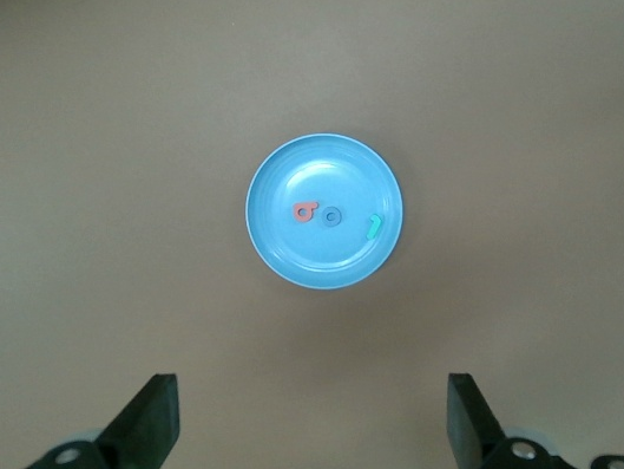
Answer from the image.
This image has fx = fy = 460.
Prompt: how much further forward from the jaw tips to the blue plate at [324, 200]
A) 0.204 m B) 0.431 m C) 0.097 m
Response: B

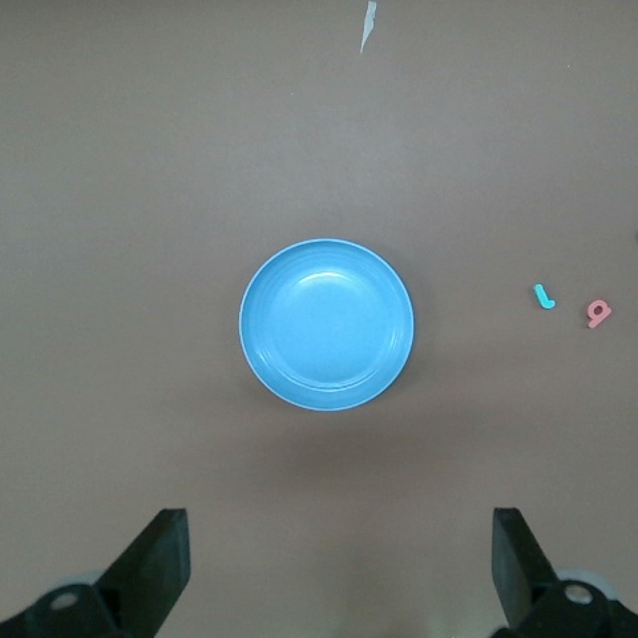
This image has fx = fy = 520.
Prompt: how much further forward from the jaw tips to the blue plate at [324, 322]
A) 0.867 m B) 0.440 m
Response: B

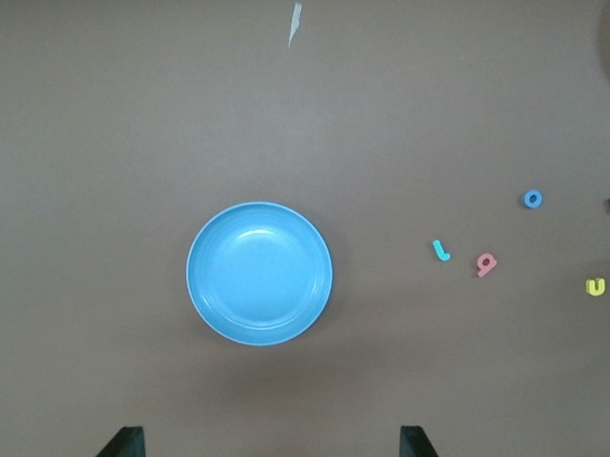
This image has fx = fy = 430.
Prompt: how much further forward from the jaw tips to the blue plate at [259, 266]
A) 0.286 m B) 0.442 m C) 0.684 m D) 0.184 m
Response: B

